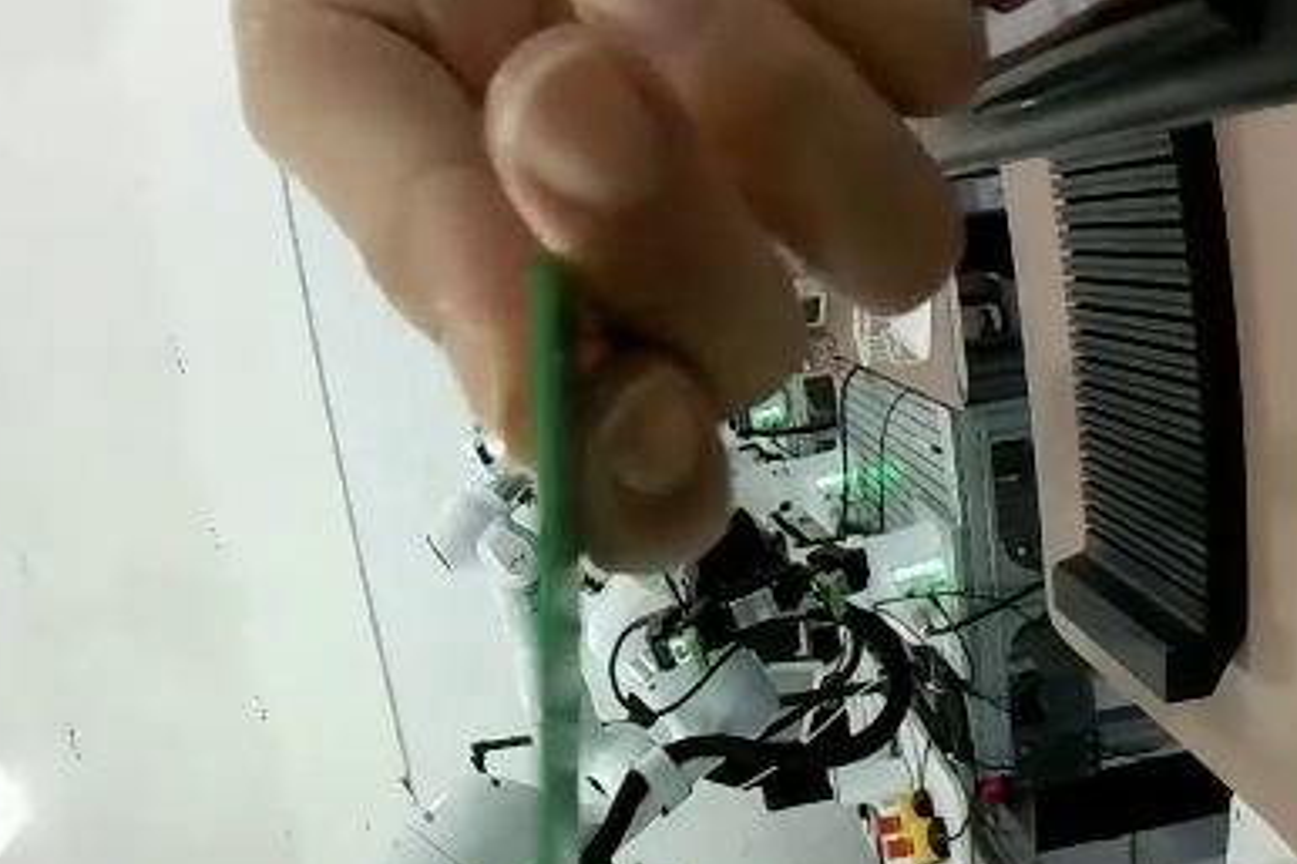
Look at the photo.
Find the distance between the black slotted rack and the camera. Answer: about 60.5 centimeters
